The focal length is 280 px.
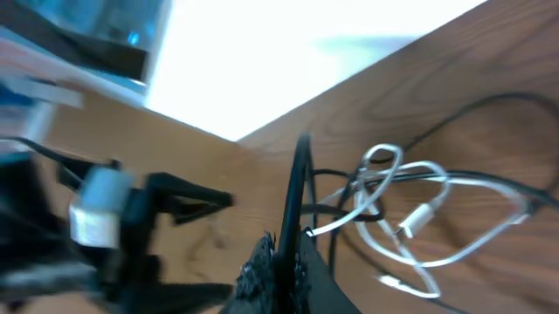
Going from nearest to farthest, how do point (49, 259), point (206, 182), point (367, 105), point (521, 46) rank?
point (49, 259) → point (521, 46) → point (367, 105) → point (206, 182)

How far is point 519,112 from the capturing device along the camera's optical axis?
0.289m

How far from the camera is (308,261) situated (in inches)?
2.94

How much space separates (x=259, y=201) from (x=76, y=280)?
1.745ft

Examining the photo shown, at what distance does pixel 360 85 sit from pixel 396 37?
106mm

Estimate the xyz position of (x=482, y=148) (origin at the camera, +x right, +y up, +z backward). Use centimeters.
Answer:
(22.5, 0.7, -30.8)

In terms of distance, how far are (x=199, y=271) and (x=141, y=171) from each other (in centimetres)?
39.4

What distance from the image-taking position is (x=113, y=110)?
0.948 metres

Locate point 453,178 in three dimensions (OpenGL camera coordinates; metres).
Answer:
(0.203, -0.026, -0.324)

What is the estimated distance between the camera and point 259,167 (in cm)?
82.0

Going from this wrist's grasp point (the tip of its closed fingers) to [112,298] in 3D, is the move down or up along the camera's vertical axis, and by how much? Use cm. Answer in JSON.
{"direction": "down", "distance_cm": 7.0}

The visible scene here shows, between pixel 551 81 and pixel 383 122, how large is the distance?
20.4cm

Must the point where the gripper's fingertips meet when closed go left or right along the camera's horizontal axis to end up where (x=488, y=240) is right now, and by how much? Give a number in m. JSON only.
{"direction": "right", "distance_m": 0.207}

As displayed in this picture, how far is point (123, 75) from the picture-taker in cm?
93.1

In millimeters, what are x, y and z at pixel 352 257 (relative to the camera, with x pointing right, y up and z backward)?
(111, -150, -414)

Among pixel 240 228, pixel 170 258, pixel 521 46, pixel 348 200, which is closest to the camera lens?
pixel 521 46

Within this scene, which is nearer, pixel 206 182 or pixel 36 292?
pixel 36 292

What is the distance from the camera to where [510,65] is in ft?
1.022

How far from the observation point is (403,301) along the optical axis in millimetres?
326

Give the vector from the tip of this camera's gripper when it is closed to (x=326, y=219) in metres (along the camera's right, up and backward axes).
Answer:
(0.086, -0.076, -0.398)

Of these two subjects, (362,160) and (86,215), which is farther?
(362,160)

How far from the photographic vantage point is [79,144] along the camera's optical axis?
0.885 m

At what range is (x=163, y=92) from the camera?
0.867 metres

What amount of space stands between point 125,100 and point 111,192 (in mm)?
906

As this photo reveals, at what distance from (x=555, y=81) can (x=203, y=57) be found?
1.920ft

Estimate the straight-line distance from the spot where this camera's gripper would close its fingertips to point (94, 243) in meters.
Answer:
0.179

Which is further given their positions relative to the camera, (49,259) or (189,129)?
(189,129)
